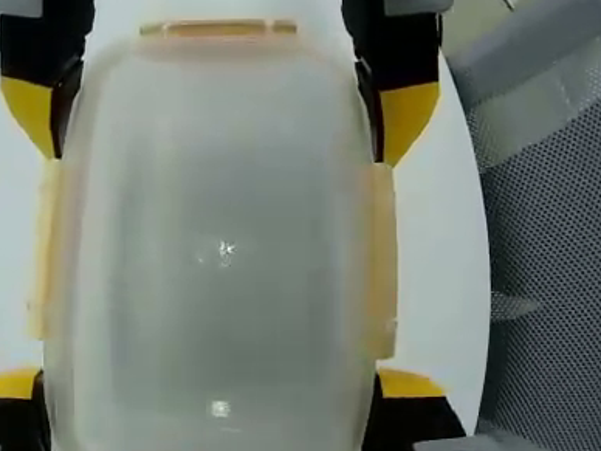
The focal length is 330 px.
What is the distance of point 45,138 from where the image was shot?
8.6 cm

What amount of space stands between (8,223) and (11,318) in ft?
0.20

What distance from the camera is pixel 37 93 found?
0.236 feet

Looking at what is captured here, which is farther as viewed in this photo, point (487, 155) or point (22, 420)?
point (487, 155)

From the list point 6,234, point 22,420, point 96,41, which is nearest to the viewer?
point 22,420

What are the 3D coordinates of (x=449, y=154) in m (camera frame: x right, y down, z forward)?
(0.103, -0.046, 0.201)

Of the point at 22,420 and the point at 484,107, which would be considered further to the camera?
the point at 484,107

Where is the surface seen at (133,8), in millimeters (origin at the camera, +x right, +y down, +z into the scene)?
(-115, -167, 184)

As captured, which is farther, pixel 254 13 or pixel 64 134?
pixel 254 13

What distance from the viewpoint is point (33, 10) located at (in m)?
0.05

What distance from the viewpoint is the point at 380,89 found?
91 millimetres

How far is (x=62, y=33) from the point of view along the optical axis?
6.4cm

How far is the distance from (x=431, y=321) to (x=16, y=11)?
0.23 m

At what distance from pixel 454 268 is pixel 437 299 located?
2.2 centimetres

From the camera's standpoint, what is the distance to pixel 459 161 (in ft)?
0.66

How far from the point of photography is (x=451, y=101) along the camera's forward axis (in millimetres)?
211

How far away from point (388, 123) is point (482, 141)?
0.18 meters

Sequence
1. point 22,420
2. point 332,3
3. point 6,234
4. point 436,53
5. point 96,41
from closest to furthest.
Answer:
point 22,420 < point 436,53 < point 6,234 < point 96,41 < point 332,3

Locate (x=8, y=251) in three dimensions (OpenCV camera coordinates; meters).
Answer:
(-0.173, 0.017, 0.139)

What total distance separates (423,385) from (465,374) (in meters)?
0.12

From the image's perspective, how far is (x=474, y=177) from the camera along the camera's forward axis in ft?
0.66

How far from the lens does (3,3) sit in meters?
0.05

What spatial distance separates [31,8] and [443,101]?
238mm
